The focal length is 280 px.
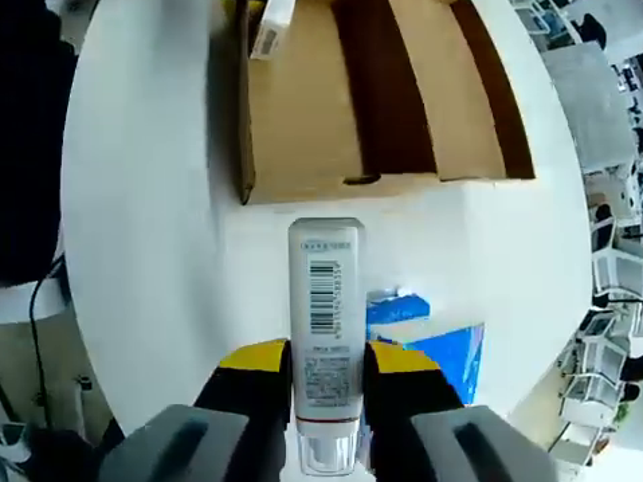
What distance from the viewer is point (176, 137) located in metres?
0.232

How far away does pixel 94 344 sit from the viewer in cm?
19.4

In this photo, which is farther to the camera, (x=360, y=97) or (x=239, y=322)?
(x=360, y=97)

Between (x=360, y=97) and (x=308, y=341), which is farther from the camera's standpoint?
(x=360, y=97)

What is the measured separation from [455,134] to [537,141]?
453 mm

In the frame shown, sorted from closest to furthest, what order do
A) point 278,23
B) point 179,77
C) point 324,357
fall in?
point 324,357 → point 278,23 → point 179,77

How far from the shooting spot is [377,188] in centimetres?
23.6

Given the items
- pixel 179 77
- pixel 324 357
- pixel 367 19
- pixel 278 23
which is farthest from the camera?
pixel 367 19

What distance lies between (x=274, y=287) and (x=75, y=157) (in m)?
0.243

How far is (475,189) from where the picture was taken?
1.218 ft

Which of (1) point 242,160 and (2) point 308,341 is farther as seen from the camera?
(1) point 242,160

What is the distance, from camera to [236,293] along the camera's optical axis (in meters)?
0.249

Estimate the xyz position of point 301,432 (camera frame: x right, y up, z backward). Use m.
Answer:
(-0.008, -0.081, -0.099)

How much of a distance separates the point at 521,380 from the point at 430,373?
1.879 ft

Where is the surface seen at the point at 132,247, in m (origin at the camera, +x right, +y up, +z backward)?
(-0.171, -0.010, -0.215)

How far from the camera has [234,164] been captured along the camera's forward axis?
252 mm

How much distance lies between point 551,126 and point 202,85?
82.0 centimetres

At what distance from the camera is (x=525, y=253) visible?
16.65 inches

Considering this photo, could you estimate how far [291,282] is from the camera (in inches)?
4.00

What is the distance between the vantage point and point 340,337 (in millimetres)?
100

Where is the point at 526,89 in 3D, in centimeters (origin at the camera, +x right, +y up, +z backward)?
(52.7, 36.6, -49.8)

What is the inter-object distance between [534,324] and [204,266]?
0.595 metres

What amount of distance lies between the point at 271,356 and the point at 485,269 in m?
0.380
